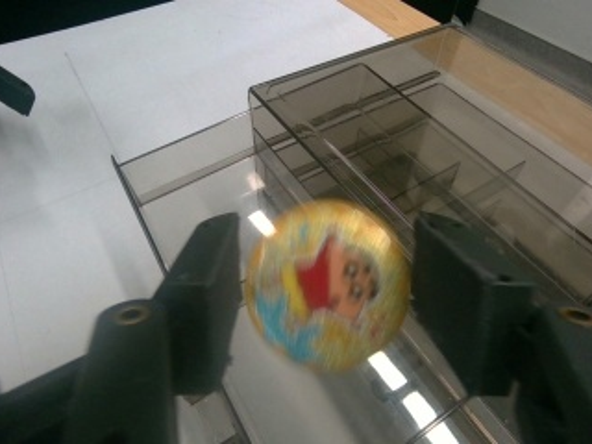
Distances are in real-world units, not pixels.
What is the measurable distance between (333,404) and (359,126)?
0.461 ft

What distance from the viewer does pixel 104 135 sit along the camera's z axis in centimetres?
32.1

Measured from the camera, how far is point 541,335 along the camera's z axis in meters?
0.064

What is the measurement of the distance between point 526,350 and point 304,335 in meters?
0.042

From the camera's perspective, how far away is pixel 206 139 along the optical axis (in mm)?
180

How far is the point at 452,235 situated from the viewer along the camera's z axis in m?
0.085

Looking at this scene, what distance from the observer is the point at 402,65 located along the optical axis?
0.219 meters

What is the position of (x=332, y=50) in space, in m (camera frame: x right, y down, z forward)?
(0.036, -0.171, 0.401)

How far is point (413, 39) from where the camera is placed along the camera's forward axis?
212mm

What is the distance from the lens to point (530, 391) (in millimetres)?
66

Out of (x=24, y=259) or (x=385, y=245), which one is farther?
(x=24, y=259)

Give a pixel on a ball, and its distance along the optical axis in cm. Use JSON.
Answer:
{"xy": [326, 283], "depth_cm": 8.6}

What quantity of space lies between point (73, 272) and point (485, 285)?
0.245 metres

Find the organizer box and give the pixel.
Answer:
[456,139]

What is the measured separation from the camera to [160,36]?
0.414 m

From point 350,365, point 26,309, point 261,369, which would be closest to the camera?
point 350,365

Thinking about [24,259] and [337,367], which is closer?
[337,367]

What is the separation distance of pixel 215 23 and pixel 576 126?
36.7cm

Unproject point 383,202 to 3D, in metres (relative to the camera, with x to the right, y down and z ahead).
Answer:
(0.030, -0.007, 0.137)
